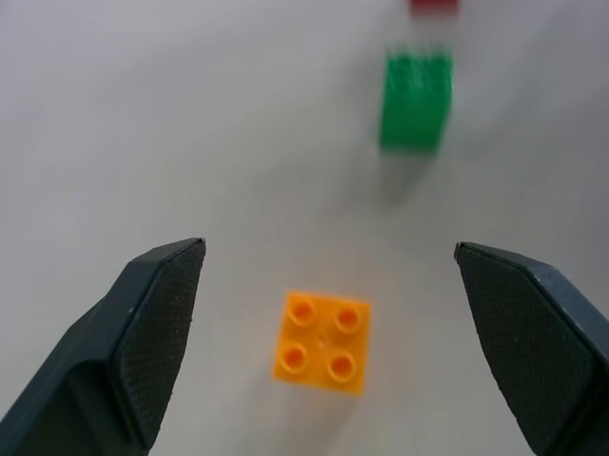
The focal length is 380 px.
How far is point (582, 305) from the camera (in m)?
0.07
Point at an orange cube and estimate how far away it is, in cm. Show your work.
Position in the image: (323, 343)
Edges: (317, 386), (333, 296)
Size in the image = sqrt((333 - 317)^2 + (386 - 296)^2) = 91 px
Physical size: about 3.2 cm
Distance = focal length * physical size / size in the image = 380 * 3.2 / 91 = 13.4 cm
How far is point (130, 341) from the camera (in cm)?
6.1
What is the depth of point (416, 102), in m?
0.17
